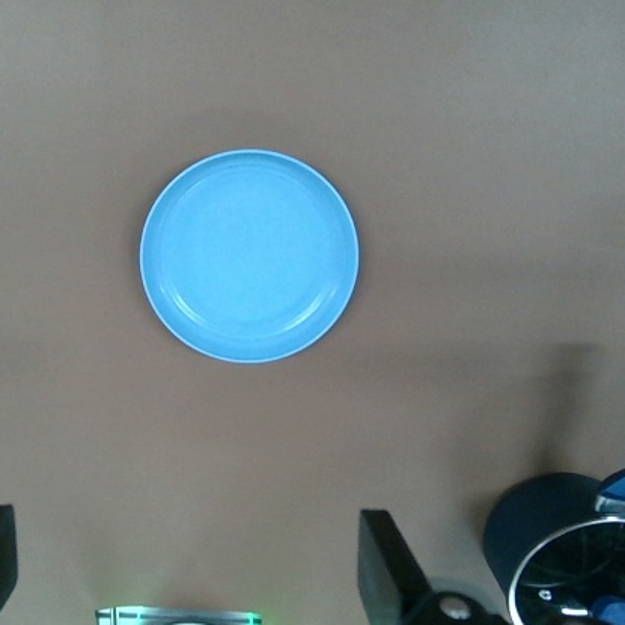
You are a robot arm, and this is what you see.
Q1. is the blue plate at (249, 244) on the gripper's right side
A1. Yes.

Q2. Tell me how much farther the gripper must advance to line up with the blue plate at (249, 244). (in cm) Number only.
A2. 39.0

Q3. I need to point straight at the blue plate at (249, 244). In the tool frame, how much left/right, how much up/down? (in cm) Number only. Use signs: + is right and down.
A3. [3.1, -7.7]

